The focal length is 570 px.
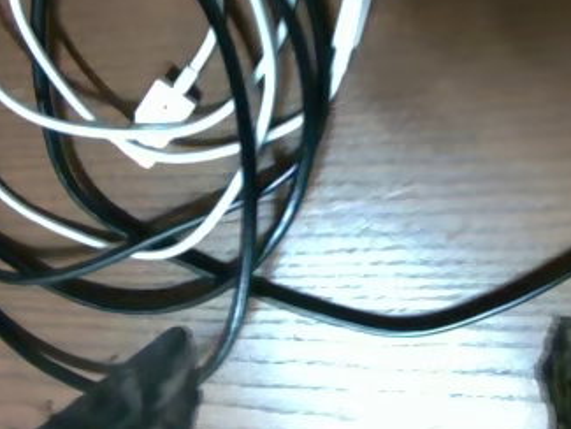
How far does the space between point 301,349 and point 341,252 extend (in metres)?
0.037

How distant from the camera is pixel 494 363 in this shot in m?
0.174

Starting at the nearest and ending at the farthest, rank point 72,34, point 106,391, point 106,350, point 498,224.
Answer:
point 106,391 < point 498,224 < point 72,34 < point 106,350

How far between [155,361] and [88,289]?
0.130 metres

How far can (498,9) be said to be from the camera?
14.6 centimetres

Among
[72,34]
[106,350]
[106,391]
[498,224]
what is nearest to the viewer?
[106,391]

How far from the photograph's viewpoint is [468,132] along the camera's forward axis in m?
0.157

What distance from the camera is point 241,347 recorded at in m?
0.197

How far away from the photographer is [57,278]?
0.659 ft

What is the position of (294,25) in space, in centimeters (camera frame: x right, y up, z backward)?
(0.3, 5.3, -15.8)

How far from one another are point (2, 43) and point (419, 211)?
0.465ft

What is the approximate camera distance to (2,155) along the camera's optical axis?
7.92 inches

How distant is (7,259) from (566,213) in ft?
0.600

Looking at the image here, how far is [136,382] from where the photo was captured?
79mm

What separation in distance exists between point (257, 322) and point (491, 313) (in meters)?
0.075

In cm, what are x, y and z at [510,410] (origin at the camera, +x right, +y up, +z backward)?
(7.2, -6.2, -17.7)

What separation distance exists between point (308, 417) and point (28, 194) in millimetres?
120

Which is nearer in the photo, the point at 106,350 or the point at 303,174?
the point at 303,174

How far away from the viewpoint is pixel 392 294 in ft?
0.581

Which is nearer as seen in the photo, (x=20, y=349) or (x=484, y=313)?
(x=484, y=313)

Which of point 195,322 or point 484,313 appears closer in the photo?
point 484,313

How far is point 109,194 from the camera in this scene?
0.194m

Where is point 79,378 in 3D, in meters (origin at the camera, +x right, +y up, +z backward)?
(-0.072, -0.058, -0.217)
